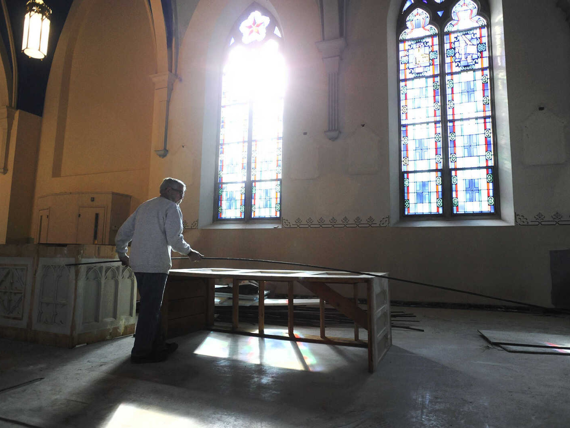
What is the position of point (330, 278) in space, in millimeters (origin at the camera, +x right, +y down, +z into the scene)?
(361, 513, 3002)

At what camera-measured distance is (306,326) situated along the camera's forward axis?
4276 millimetres

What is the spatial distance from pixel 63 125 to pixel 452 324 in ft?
32.5

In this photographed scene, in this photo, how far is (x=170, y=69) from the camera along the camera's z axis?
7974mm

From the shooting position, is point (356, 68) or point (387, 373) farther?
point (356, 68)

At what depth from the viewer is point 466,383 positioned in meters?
2.37

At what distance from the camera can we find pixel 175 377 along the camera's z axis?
2.49m

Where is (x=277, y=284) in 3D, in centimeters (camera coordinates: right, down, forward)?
(-13, 124, 665)

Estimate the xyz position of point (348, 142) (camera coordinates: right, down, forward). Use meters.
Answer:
(1.10, -1.23, 6.55)

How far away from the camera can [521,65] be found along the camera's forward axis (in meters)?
5.79

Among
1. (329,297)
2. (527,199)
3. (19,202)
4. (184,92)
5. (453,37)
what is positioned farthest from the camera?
(19,202)

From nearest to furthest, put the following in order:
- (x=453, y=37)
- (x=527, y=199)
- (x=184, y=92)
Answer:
(x=527, y=199)
(x=453, y=37)
(x=184, y=92)

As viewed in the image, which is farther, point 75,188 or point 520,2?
point 75,188

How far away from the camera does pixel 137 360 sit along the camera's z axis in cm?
283

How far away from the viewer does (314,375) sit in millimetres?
2552

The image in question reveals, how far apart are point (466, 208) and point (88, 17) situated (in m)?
9.99

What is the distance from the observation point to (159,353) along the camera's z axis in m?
2.88

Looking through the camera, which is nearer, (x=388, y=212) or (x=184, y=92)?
(x=388, y=212)

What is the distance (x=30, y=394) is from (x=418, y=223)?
549cm

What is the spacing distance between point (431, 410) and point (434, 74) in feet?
19.7

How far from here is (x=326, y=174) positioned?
21.7ft

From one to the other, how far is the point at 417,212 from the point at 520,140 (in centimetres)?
184

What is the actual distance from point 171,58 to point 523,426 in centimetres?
834
